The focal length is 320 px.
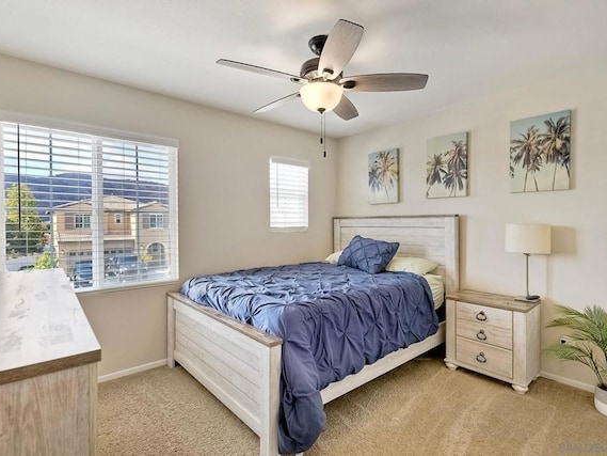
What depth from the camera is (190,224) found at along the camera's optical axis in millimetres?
3154

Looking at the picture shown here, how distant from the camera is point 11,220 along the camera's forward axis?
2.34 meters

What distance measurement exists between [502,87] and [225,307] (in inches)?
116

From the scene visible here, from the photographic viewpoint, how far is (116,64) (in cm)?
242

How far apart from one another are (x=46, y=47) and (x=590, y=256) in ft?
13.7

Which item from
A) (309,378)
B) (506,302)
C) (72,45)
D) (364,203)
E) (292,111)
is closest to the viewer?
(309,378)

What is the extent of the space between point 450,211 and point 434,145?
72cm

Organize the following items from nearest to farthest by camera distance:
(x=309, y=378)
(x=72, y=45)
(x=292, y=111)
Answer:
(x=309, y=378) < (x=72, y=45) < (x=292, y=111)

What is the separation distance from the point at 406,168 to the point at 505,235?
130cm

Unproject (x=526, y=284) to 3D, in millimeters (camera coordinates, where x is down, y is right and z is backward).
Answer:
(482, 1901, -2735)

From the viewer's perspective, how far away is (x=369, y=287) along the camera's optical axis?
2.53m

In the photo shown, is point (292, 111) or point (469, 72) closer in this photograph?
point (469, 72)

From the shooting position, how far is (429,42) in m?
2.10

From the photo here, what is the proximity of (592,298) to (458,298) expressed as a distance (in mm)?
941

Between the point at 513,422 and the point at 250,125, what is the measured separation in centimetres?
344

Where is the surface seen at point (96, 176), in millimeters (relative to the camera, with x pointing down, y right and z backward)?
(-417, -1683, -2667)

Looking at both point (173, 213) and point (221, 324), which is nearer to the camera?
point (221, 324)

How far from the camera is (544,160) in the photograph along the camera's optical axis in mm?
2653

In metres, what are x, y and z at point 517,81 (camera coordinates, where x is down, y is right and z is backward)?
(-1.22, 1.79, -2.67)

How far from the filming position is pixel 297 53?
7.35 feet

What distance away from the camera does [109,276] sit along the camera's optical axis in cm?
273

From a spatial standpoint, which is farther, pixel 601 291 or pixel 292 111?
pixel 292 111

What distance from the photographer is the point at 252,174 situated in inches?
142
